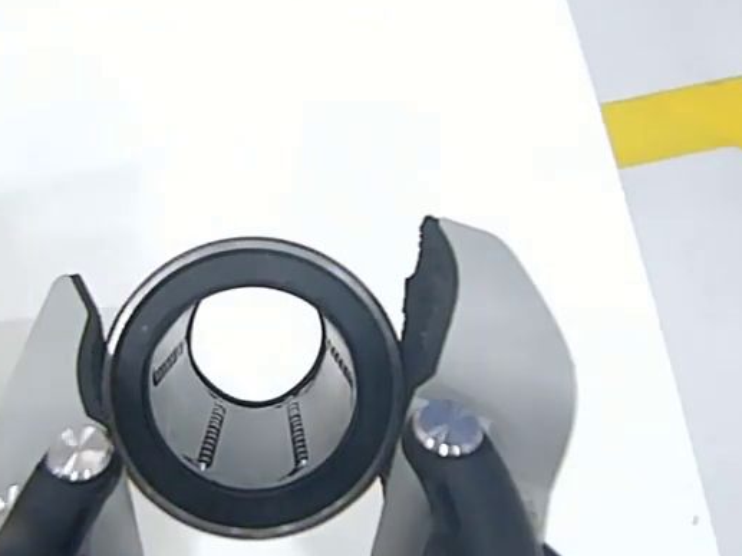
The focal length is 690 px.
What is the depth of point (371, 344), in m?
0.108
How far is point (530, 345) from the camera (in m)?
0.091
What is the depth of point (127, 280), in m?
0.367
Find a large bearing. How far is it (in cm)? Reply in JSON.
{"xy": [223, 463], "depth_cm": 11.5}
